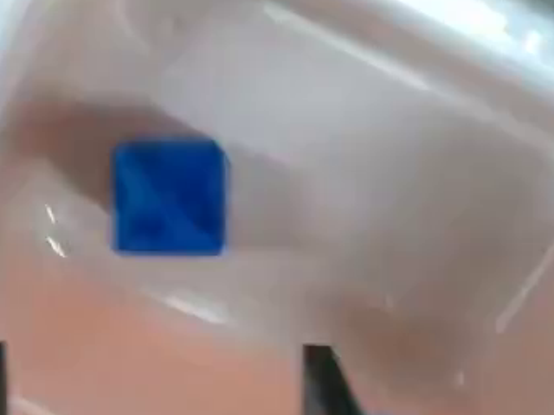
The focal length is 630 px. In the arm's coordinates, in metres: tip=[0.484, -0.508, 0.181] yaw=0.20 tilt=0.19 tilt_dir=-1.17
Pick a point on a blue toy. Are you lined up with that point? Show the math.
Blue toy: pixel (169, 197)
Where the gripper would land: (165, 167)
Error right in the picture ≈ 0.002 m
Error up in the picture ≈ -0.015 m
Picture right, in the arm's axes = (cos(yaw), sin(yaw)) = (cos(0.20), sin(0.20)) = (0.980, 0.199)
Picture up, in the arm's axes = (-sin(yaw), cos(yaw)) = (-0.199, 0.980)
Move = error right * picture right + error up * picture up = 0.002 * (0.980, 0.199) + (-0.015) * (-0.199, 0.980) = (0.005, -0.014) m
Target = tip + move = (0.484, -0.508) + (0.005, -0.014) = (0.489, -0.522) m
Length of the move = sqrt(0.005^2 + (-0.014)^2) = 0.015 m
Lined up (within 0.02 m)? 0.015 < 0.02, so yes
